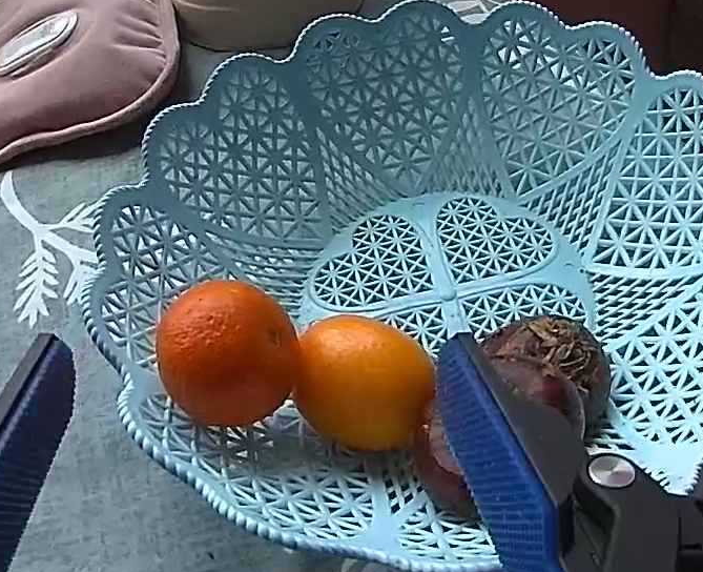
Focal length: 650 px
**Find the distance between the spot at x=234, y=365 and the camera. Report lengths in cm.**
15.6 centimeters

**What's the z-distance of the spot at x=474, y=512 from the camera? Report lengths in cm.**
14.8 centimeters

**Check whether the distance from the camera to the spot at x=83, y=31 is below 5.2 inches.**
No

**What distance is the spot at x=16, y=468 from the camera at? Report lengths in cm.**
8.5 centimeters

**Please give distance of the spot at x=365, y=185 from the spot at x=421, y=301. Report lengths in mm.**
60 millimeters

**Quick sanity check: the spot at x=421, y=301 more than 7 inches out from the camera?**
Yes

